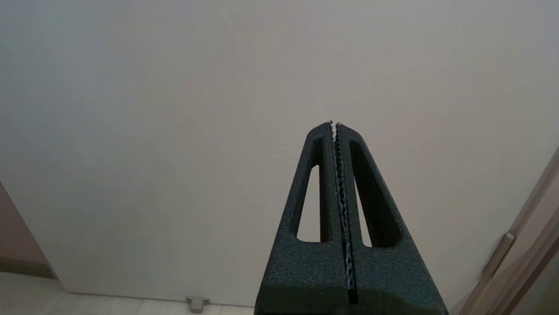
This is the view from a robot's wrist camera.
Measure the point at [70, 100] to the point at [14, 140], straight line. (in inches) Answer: 6.1
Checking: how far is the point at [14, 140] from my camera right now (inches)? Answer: 24.0
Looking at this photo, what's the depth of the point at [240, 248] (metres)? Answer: 0.708
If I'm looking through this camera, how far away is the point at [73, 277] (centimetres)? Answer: 86.2
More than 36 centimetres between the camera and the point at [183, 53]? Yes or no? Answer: yes
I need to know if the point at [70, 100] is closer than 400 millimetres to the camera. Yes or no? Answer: no
